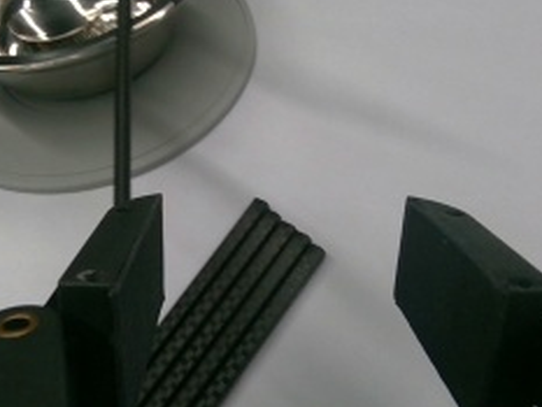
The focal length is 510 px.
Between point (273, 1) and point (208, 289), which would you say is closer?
point (208, 289)

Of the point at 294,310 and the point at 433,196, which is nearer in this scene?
the point at 294,310

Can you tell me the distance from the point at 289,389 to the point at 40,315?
109 millimetres

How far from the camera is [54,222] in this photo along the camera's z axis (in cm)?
18.9

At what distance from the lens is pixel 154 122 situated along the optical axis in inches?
8.19

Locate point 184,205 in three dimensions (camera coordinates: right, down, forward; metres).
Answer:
(-0.033, 0.001, 0.191)

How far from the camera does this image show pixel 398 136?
20.7 centimetres

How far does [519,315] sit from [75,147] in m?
0.18

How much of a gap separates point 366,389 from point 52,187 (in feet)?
0.45

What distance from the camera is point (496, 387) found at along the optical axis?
0.233ft

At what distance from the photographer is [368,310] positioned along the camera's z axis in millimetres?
170

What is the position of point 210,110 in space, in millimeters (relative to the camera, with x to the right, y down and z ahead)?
(-26, -39, 211)

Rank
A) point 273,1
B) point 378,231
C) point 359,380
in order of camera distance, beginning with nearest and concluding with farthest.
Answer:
point 359,380 < point 378,231 < point 273,1

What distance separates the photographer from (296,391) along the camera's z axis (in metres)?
0.16

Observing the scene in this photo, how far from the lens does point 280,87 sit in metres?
0.22

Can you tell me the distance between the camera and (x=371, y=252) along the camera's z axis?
0.593ft

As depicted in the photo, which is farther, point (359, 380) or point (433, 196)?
point (433, 196)

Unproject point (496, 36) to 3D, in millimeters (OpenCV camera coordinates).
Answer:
(102, -76, 236)

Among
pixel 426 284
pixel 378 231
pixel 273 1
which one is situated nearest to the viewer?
pixel 426 284

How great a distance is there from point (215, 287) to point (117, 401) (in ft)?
0.33

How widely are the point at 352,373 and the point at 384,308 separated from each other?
0.02 m

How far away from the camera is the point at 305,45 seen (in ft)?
0.77

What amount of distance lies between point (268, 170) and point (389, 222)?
49mm
